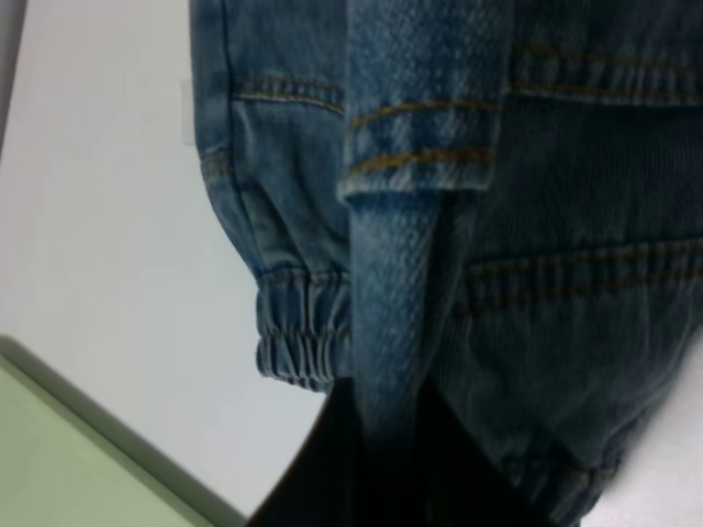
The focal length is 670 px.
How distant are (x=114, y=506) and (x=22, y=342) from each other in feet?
0.351

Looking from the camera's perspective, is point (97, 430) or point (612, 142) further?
point (97, 430)

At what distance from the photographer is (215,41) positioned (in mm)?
285

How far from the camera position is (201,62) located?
288mm

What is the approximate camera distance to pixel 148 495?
0.328 metres

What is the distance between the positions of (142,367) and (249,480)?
78 millimetres

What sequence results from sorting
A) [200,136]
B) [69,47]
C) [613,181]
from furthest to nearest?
[69,47] → [200,136] → [613,181]

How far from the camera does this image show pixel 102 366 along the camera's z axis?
1.122ft

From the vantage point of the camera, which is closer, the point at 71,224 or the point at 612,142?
the point at 612,142

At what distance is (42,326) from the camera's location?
1.200ft

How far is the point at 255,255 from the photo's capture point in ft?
0.897

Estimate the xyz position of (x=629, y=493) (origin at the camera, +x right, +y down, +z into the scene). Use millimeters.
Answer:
(85, 71, 206)

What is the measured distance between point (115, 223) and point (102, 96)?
0.061m

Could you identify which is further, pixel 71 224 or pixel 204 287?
pixel 71 224

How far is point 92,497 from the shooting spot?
350 mm

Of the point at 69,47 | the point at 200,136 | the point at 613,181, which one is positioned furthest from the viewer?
the point at 69,47

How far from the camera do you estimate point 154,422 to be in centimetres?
32.6

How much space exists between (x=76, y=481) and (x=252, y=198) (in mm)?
195

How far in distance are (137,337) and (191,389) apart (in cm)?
4.0

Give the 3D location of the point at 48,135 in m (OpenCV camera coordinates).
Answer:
(-0.155, -0.064, 0.347)

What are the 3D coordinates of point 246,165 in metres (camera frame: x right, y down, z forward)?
(-0.043, -0.039, 0.275)

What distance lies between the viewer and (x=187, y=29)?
29.2 cm
